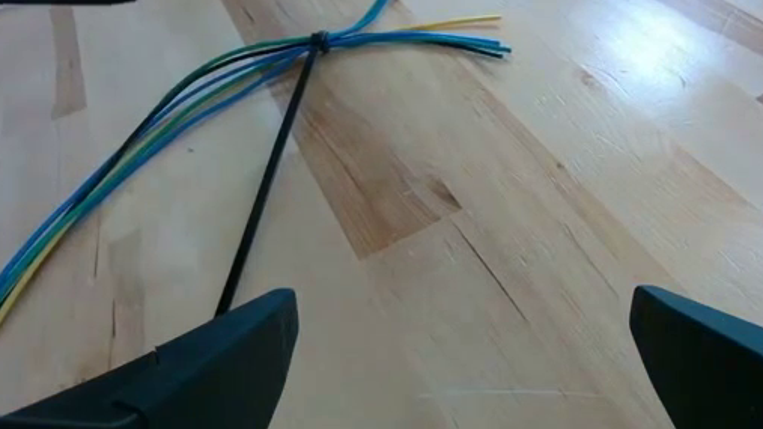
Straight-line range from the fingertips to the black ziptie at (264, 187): 13.9 cm.
